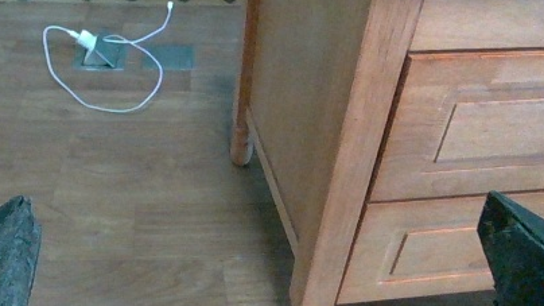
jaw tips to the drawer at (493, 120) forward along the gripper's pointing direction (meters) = 0.306
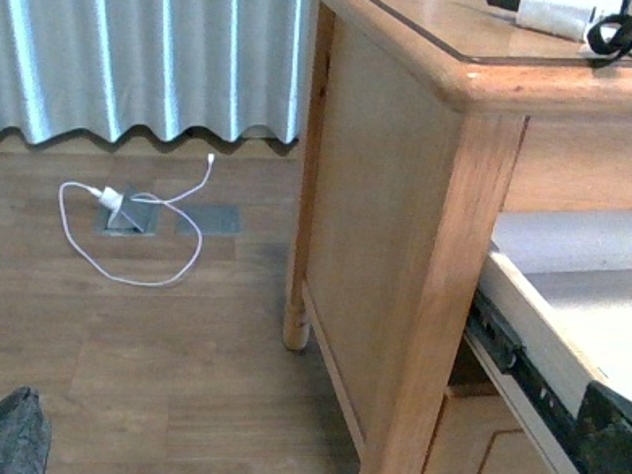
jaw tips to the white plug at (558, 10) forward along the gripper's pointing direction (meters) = 0.330
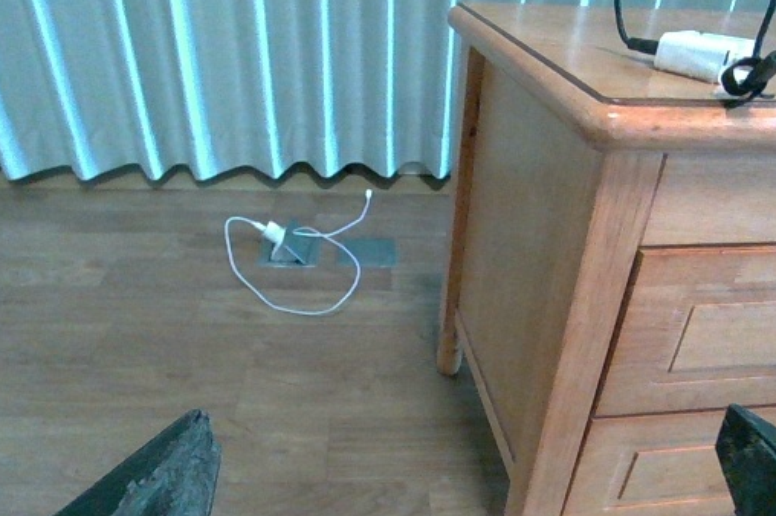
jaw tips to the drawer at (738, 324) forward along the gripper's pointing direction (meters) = 0.305
